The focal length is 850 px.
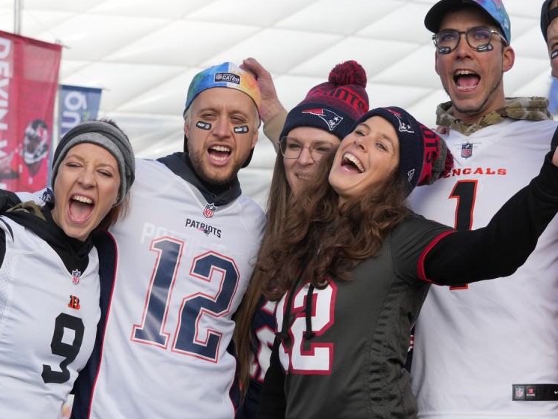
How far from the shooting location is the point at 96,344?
3.09m

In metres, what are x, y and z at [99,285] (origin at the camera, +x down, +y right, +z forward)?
(0.28, -0.66, 3.13)

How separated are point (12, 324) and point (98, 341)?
0.40 m

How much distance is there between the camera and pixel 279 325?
2.84 meters

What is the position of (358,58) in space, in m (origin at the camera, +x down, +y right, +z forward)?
(-3.54, 1.86, 19.87)

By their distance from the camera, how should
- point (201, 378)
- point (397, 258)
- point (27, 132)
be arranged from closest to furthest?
1. point (397, 258)
2. point (201, 378)
3. point (27, 132)

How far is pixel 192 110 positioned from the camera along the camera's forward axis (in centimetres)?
352

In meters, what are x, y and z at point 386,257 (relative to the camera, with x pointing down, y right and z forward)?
(0.15, 0.33, 2.62)

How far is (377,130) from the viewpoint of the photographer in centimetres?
285

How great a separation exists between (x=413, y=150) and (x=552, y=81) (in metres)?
18.0

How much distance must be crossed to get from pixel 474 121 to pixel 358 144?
674 millimetres

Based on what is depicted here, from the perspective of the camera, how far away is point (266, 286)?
2.96 metres

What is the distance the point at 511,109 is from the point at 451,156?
32 centimetres

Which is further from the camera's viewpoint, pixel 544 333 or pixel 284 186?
pixel 284 186

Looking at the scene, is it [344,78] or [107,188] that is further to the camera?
[344,78]

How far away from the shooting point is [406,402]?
2.59m

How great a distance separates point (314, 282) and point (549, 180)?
0.81 meters

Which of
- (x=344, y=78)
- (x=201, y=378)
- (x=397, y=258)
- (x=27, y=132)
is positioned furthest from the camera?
(x=27, y=132)

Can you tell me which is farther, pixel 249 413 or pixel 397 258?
pixel 249 413

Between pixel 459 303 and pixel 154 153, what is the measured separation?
15.6 meters

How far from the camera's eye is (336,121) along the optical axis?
11.6ft

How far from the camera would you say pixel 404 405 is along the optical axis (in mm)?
2578

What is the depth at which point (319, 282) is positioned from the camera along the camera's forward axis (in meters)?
2.68
